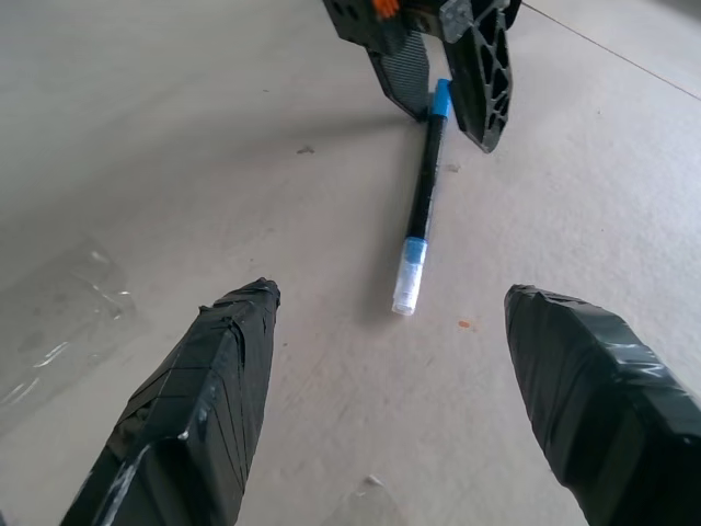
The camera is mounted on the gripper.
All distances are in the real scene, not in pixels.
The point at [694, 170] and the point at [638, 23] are 13.6 cm apart.
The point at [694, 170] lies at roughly 21.2 cm from the camera.
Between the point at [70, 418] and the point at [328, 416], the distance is 8.6 cm.
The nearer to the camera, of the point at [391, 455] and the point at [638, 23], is the point at [391, 455].
